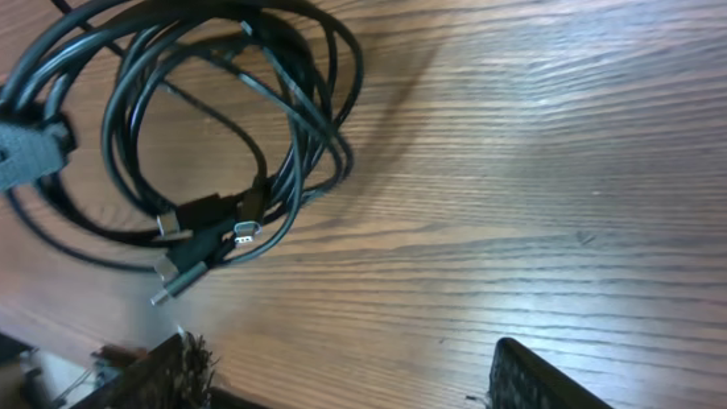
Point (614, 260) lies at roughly 9 inches from the camera.
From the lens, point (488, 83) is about 9 inches away.
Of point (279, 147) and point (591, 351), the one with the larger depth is point (279, 147).
